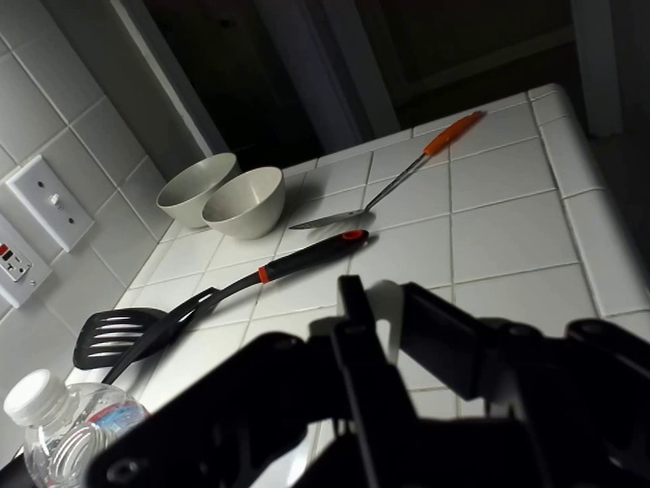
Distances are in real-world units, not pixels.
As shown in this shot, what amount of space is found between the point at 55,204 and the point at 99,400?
46.4 cm

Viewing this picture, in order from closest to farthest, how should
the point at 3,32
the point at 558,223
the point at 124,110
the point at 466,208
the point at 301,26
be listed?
the point at 558,223 < the point at 466,208 < the point at 3,32 < the point at 124,110 < the point at 301,26

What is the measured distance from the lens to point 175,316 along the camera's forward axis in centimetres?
56.7

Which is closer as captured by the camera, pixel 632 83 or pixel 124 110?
pixel 124 110

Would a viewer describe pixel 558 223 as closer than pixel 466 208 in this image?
Yes

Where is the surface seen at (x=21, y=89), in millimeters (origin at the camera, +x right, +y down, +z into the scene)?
(-401, -205, 635)

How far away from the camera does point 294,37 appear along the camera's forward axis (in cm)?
161.3

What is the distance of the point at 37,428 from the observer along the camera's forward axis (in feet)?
0.812

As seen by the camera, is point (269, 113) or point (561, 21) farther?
point (269, 113)

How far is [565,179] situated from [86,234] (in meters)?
0.605

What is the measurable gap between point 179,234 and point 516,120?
53.4cm

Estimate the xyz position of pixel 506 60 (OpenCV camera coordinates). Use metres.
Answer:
(0.955, -0.967, 2.693)

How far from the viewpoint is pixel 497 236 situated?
487mm

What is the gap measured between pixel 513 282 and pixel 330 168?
39.6 centimetres

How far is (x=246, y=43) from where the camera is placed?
268.8 cm

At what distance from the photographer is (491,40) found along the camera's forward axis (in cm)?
265.8

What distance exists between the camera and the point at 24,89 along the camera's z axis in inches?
25.17

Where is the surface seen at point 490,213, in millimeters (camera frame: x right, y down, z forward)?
(168, -31, 519)

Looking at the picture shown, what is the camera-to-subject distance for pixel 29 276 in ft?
1.922

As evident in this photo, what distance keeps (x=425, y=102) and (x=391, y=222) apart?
93.67 inches

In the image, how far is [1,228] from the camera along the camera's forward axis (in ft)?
1.850

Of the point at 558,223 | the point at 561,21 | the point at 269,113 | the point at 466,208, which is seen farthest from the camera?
the point at 269,113

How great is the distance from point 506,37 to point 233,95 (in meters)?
1.507
